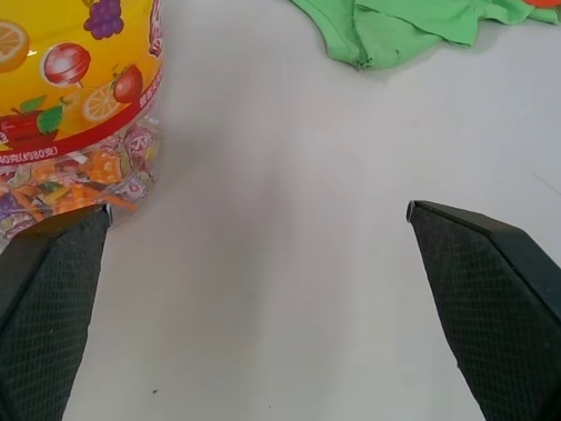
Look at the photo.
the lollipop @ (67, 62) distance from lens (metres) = 0.160
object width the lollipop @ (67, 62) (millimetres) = 16
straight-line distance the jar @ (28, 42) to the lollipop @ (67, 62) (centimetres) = 1.6
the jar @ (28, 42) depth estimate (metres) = 0.146
